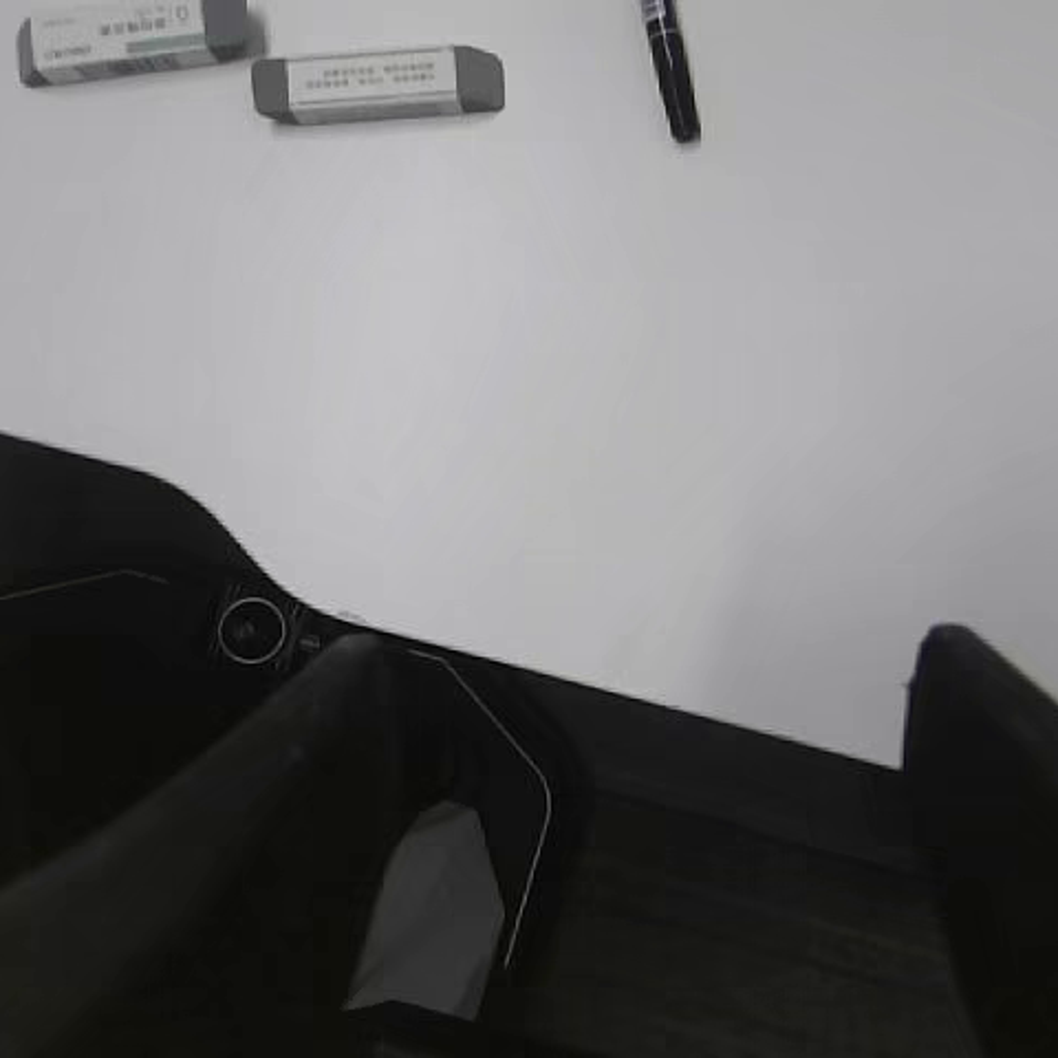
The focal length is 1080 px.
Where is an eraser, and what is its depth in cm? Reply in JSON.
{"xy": [424, 82], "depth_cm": 28.6}
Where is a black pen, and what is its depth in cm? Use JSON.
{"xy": [668, 54], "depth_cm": 29.0}
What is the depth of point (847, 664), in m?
0.29
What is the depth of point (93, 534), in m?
1.01
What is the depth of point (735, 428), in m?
0.29
